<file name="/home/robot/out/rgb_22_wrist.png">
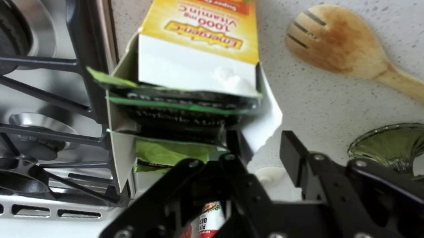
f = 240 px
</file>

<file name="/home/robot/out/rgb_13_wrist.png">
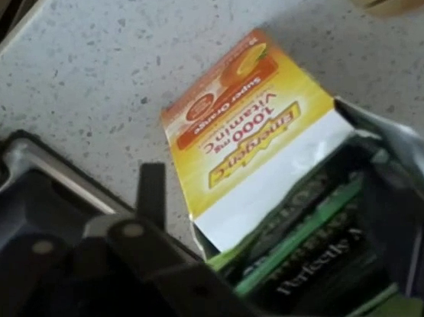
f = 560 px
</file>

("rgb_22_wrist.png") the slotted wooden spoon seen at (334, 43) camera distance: 22.4 cm
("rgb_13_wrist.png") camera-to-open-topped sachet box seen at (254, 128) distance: 21.8 cm
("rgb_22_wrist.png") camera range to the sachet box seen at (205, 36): 13.6 cm
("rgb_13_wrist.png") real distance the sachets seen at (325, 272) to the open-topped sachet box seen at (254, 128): 6.0 cm
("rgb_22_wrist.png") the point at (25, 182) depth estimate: 40.7 cm
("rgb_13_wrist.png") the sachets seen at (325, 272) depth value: 19.0 cm
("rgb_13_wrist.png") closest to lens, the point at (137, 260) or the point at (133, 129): the point at (137, 260)
